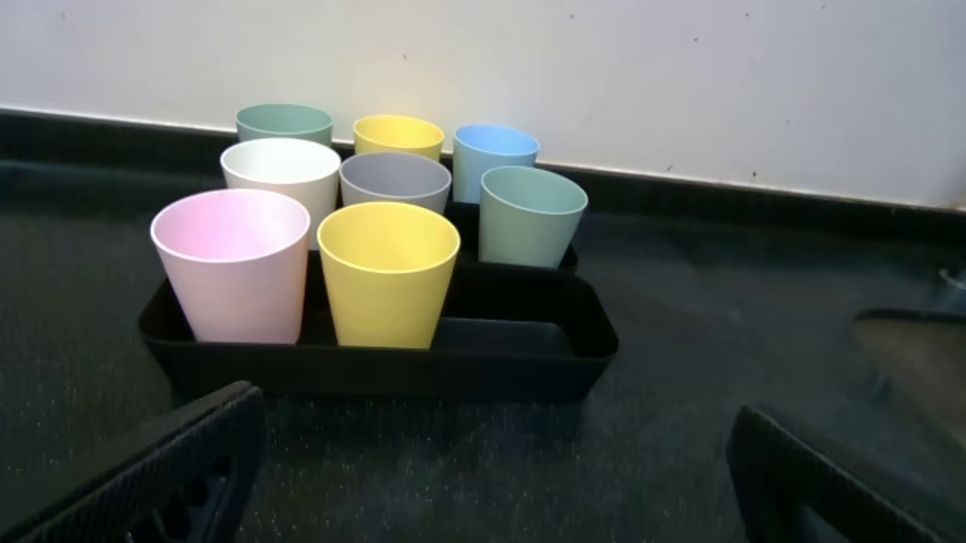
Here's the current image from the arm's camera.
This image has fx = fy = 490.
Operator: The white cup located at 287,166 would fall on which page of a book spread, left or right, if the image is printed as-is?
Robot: left
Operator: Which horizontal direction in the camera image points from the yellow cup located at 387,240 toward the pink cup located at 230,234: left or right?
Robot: left
